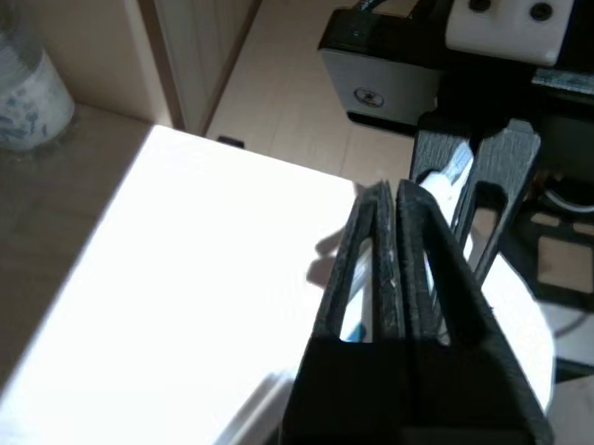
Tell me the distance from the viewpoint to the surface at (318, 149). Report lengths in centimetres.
Looks like 120.7 centimetres.
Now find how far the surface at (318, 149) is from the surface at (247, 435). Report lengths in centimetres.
It's about 95.4 centimetres.
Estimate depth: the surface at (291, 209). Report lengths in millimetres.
I'd estimate 384 millimetres.
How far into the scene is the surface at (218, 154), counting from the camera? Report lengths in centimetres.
The depth is 40.2 centimetres.
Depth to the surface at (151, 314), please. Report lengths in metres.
0.343 metres or so.
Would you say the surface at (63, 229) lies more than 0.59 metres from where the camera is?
no
